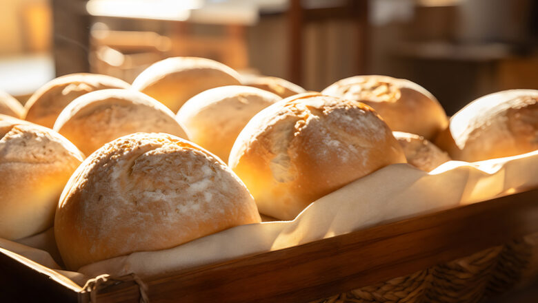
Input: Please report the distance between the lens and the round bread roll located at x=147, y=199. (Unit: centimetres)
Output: 42.1 cm
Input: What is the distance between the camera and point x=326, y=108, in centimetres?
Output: 49.0 cm
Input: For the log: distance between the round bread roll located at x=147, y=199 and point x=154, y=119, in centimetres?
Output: 10.9 cm
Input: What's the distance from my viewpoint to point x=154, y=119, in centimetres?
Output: 51.9 cm
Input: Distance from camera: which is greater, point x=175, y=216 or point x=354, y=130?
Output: Point x=354, y=130
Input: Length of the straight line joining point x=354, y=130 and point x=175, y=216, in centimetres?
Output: 12.6 cm
